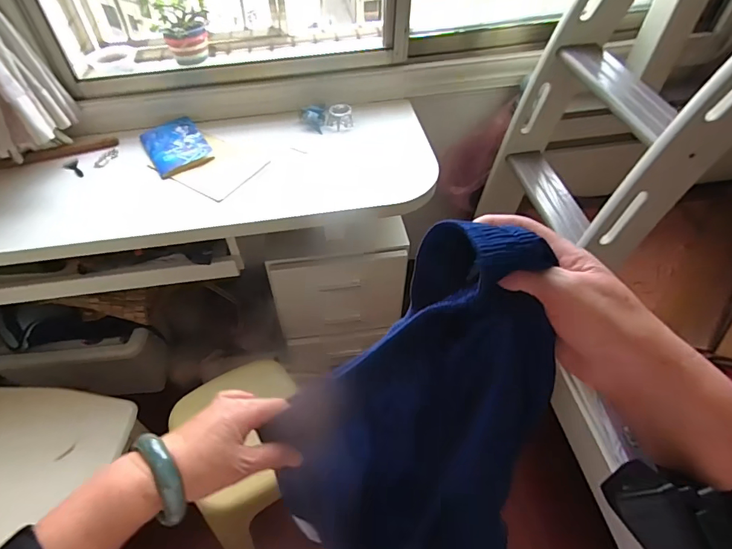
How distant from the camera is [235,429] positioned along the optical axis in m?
0.338

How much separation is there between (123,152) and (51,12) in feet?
1.431

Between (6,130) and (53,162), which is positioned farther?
(53,162)

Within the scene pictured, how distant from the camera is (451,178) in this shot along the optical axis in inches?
58.61

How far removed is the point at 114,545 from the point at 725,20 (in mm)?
1709

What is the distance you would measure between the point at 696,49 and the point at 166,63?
1.533m

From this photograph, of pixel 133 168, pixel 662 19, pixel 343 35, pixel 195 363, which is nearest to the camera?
pixel 133 168

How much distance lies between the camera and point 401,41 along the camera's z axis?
1143mm

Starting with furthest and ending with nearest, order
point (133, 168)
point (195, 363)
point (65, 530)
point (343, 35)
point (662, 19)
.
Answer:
point (195, 363)
point (343, 35)
point (662, 19)
point (133, 168)
point (65, 530)

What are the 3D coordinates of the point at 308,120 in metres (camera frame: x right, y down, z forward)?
(-0.156, -0.405, 1.144)

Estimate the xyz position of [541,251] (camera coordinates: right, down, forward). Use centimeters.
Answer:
(10.4, -1.4, 27.5)

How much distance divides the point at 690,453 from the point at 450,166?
1.304 m

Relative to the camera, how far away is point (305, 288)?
1.190m

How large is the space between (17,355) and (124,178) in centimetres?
66.7

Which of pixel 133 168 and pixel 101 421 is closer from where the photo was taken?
pixel 133 168

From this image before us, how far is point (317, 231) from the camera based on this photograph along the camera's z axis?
3.699ft

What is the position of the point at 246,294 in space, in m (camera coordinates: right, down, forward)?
(-0.400, 0.067, 1.430)

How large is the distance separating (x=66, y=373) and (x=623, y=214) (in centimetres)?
144.1

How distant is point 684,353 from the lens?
0.848 ft

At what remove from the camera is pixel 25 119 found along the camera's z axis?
86.8 cm

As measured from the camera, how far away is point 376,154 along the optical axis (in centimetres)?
107.5

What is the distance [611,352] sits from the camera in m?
0.269

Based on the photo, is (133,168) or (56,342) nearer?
(133,168)
